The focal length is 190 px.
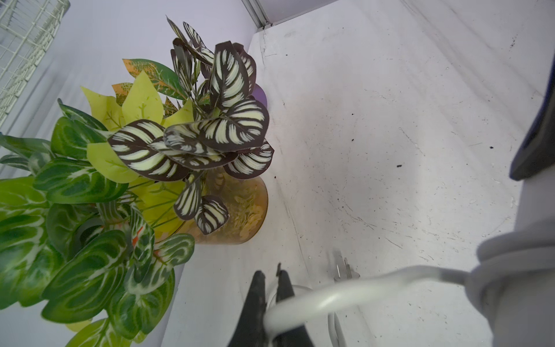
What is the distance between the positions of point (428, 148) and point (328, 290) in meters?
0.275

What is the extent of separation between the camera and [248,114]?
0.152m

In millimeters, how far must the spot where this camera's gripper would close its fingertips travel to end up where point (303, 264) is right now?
234

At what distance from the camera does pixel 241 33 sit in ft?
1.865

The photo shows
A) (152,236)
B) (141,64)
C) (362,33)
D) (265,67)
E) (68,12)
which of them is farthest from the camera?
(265,67)

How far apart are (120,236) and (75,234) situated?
1.25 inches

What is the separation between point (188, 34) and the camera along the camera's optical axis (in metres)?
0.234

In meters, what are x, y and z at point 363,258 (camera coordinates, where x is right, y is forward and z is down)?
(0.126, 0.270, 0.113)

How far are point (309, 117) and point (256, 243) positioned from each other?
250 millimetres

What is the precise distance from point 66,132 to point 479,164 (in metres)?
0.424

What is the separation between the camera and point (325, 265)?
0.955 ft

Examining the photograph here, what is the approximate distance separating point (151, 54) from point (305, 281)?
0.463 meters

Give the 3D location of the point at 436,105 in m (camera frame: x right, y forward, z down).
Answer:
(0.241, 0.285, -0.089)

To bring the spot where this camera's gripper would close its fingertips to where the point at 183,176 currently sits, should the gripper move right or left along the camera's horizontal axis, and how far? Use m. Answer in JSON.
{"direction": "left", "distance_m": 0.077}

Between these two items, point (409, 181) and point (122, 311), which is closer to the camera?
point (122, 311)

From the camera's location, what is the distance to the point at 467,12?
0.307 meters

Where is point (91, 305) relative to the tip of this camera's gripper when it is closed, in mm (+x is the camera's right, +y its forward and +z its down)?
(-122, 35, 34)

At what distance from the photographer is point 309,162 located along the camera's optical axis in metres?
0.360

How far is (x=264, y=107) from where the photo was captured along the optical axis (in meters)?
0.153

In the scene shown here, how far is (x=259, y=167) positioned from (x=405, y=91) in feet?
0.895

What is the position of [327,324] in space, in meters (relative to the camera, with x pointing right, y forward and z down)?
(0.074, 0.266, 0.197)

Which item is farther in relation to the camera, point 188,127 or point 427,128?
point 427,128

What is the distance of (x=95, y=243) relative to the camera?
0.436 feet

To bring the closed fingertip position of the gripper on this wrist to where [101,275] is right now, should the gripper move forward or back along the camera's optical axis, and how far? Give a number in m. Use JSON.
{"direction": "forward", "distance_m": 0.041}

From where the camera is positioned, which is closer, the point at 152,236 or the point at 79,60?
the point at 152,236

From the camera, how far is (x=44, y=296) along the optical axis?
0.358ft

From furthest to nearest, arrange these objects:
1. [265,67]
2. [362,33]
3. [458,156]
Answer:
1. [265,67]
2. [362,33]
3. [458,156]
